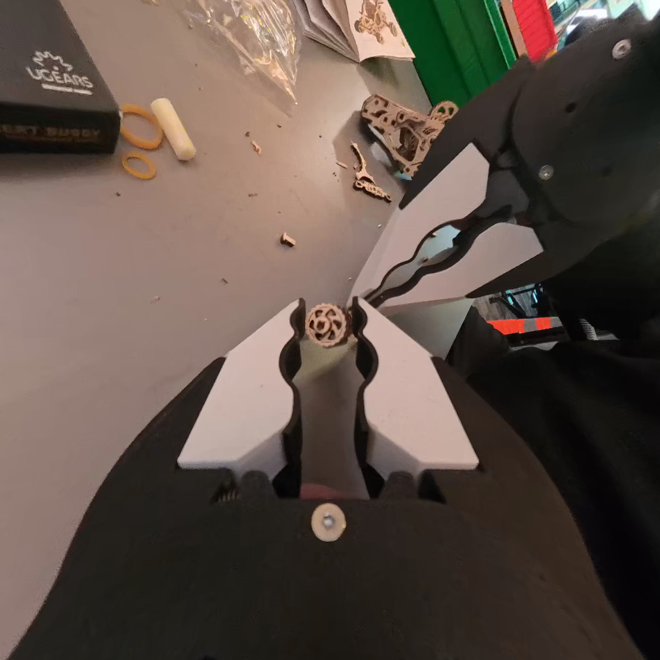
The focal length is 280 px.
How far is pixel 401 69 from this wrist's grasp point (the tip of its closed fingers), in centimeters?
43.9

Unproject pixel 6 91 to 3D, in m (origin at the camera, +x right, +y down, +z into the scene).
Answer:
(-0.102, -0.075, 0.087)

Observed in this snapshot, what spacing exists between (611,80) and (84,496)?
0.25 metres

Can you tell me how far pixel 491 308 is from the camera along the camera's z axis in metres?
2.51

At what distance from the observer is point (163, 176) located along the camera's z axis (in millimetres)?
138

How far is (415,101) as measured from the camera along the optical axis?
403 millimetres

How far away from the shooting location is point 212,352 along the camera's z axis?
13.5 cm

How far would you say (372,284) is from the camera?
15.9cm

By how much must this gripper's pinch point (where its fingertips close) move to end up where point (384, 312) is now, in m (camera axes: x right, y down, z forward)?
(0.033, 0.005, 0.017)

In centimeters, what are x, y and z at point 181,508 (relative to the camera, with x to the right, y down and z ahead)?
(-2.9, 3.5, 5.4)

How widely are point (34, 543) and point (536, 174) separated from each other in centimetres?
23.0

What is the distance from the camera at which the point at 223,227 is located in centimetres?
15.4

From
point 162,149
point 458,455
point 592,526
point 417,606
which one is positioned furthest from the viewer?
point 592,526

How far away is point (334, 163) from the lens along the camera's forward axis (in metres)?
0.24

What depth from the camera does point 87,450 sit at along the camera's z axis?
0.323 ft

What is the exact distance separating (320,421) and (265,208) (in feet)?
0.45

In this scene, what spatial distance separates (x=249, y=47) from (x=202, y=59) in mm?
42

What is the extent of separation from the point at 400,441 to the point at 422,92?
1.823ft

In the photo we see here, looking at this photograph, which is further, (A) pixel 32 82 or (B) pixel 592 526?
(B) pixel 592 526

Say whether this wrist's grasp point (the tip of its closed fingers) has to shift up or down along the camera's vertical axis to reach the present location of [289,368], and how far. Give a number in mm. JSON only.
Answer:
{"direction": "down", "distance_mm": 30}

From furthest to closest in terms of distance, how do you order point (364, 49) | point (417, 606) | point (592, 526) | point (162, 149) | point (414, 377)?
1. point (364, 49)
2. point (592, 526)
3. point (162, 149)
4. point (414, 377)
5. point (417, 606)

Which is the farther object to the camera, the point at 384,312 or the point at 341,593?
the point at 384,312

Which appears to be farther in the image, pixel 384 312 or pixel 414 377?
pixel 384 312

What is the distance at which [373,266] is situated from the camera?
15.8 centimetres

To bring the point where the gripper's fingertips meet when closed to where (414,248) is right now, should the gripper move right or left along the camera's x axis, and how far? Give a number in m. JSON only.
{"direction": "right", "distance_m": 0.045}

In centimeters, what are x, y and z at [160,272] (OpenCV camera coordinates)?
(-7.8, -2.6, 12.7)

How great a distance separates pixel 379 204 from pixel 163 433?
0.880ft
